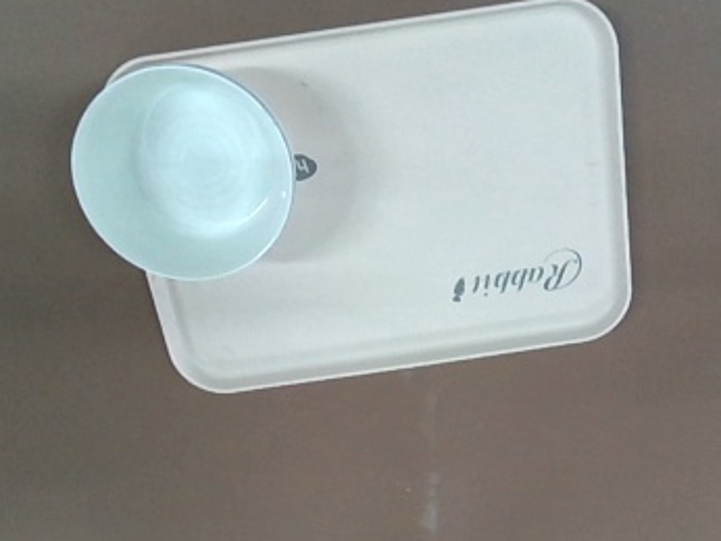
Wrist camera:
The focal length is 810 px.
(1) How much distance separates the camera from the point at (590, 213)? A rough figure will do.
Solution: Its depth is about 51 cm.
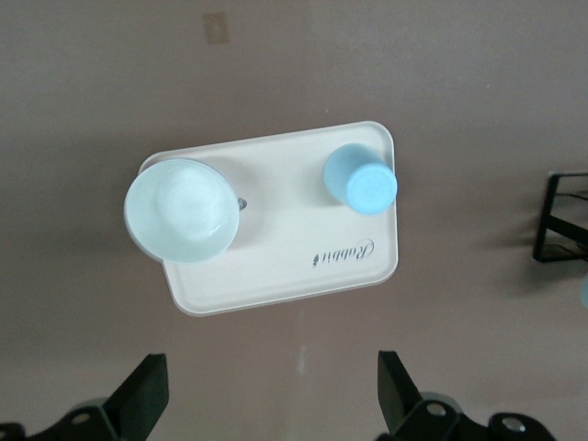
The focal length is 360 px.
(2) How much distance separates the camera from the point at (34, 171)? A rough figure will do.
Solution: Its depth is about 41 cm.
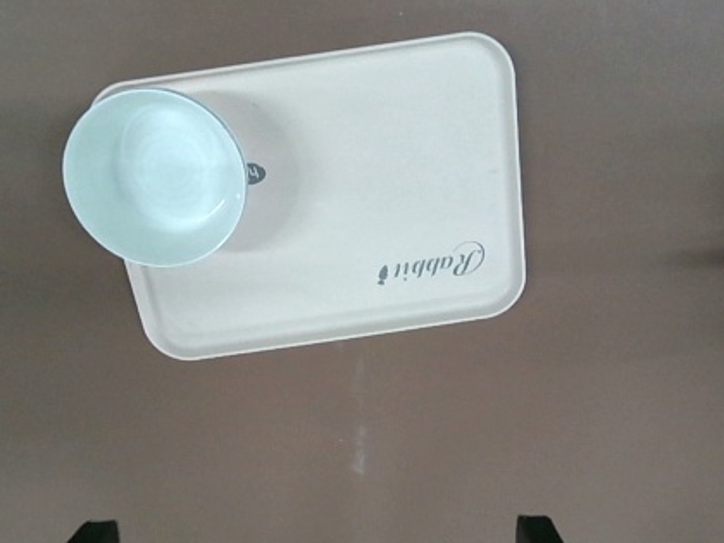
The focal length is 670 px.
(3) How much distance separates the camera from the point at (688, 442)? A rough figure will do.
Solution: Its depth is about 61 cm.
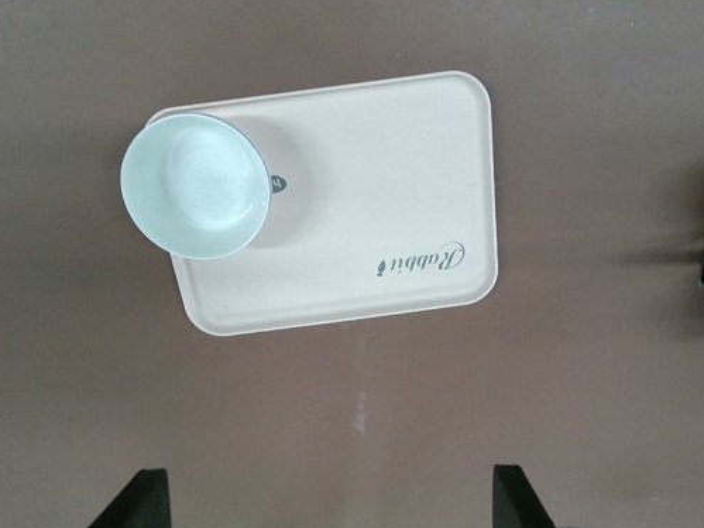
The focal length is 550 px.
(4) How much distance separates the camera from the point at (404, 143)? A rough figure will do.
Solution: Its depth is about 49 cm.
